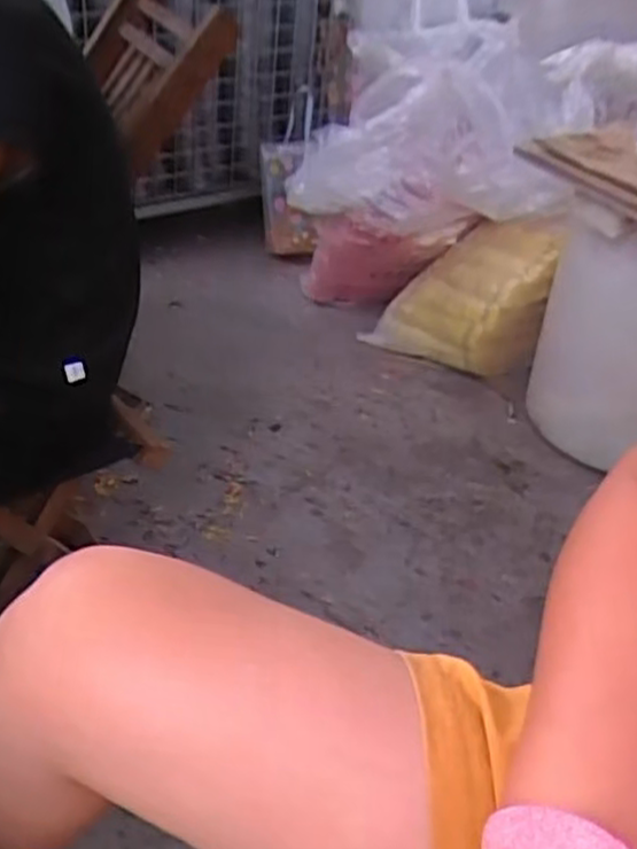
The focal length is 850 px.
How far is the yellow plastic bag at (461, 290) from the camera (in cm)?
156.2
